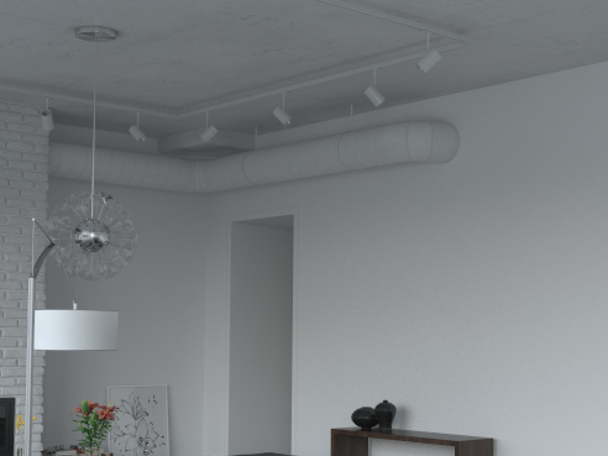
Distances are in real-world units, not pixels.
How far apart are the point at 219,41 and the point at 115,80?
1.43 meters

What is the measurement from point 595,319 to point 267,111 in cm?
340

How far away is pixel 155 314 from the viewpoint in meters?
10.4

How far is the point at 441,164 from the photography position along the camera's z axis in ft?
27.9

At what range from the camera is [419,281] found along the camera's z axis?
8.59m

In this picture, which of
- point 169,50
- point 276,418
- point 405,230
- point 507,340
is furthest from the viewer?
point 276,418

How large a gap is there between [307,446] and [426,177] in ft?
8.65

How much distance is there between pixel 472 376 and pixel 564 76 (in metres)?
2.29

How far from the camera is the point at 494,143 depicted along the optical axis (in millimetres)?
8103

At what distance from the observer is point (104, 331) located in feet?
18.3

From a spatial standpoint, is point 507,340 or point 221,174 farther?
point 221,174

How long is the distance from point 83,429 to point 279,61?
2797 millimetres

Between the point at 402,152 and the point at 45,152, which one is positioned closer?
the point at 402,152

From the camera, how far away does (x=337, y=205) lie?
370 inches

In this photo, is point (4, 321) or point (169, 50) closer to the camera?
point (169, 50)

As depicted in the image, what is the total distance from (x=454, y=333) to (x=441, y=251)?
64cm

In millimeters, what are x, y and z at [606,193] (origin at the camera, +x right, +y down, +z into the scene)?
(2037, -234, 7312)

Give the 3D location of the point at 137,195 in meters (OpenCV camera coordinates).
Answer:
(-1.56, -0.30, 10.40)

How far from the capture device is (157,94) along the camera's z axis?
28.5ft

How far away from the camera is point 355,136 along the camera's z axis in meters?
8.66

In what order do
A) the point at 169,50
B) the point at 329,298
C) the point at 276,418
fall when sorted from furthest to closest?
the point at 276,418 → the point at 329,298 → the point at 169,50

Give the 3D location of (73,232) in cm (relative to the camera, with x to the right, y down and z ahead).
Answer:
(-136, 3, 655)

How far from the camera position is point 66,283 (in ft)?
32.4
